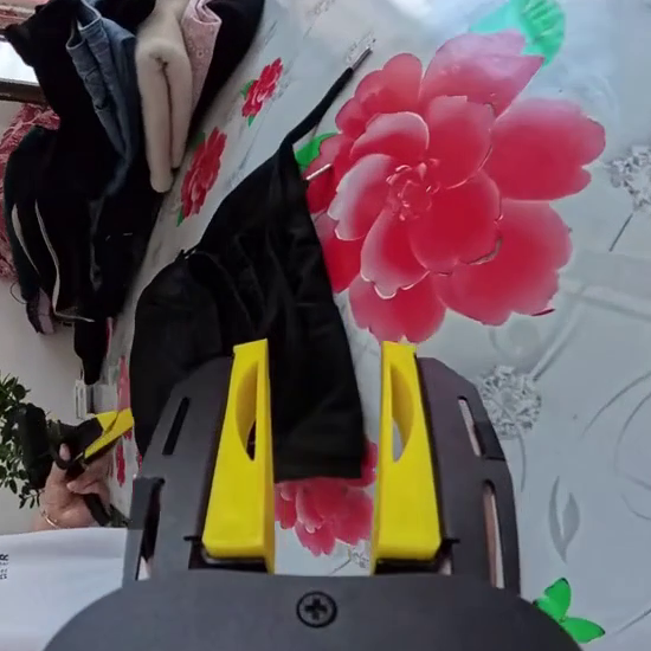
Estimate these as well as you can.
Question: When you look at this photo, can you tell me which of the two, pixel (x=34, y=262) or pixel (x=509, y=169), is positioned farther away from the camera that took it?
Answer: Farther: pixel (x=34, y=262)

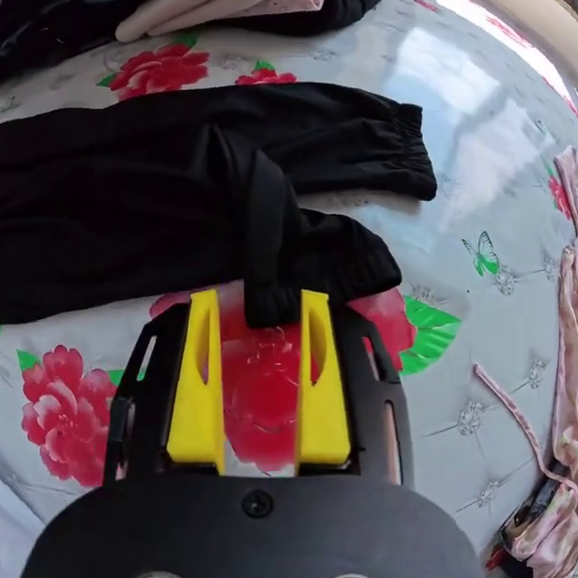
Question: When you look at this photo, can you tell me which of the two, pixel (x=452, y=258) or pixel (x=425, y=423), is positioned farther away from the camera that took it?
Answer: Farther: pixel (x=452, y=258)

